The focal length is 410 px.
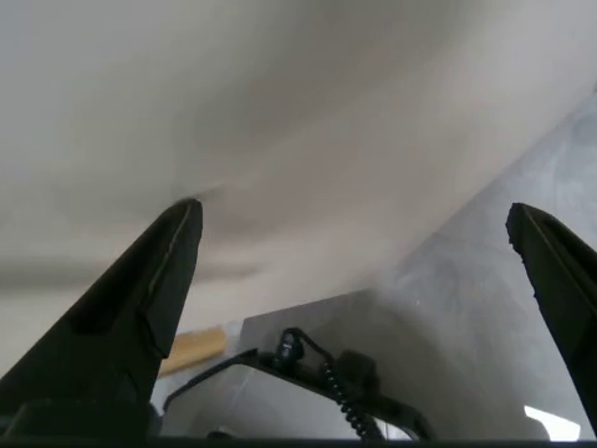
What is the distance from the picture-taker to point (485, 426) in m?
0.59

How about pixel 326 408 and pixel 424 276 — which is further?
pixel 424 276

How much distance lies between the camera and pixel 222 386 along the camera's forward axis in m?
0.53

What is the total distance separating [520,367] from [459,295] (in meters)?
0.13

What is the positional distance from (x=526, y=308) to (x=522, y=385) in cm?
11.4

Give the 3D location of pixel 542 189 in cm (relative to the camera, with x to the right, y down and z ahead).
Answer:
(37.1, -5.2, 58.6)

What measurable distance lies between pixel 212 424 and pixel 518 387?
440 millimetres

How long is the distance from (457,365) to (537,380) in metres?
0.11

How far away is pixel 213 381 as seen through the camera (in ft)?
1.77

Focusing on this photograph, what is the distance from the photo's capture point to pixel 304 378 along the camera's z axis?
19.48 inches

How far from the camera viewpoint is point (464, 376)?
0.61 meters

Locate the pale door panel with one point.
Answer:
(243, 112)

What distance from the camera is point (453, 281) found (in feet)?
2.07

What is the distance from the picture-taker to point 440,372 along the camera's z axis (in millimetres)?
627

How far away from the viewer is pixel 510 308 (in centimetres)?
59.2

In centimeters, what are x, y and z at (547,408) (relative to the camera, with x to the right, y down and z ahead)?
(36.1, 26.8, 55.8)

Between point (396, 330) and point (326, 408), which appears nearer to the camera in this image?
point (326, 408)
